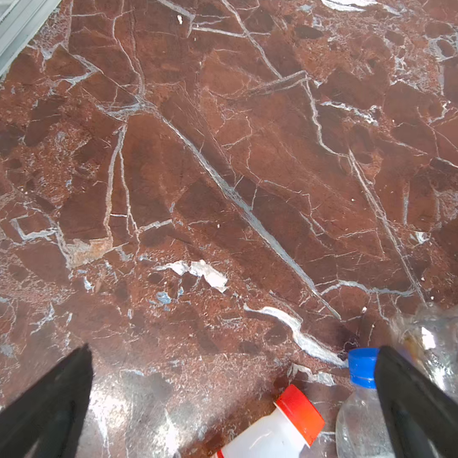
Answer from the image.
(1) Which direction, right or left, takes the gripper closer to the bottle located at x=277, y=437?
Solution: Right.
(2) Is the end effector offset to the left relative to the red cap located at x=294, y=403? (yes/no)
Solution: Yes.
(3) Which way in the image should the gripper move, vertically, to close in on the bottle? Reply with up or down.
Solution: Down.
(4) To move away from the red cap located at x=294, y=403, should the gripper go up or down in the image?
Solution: Up.
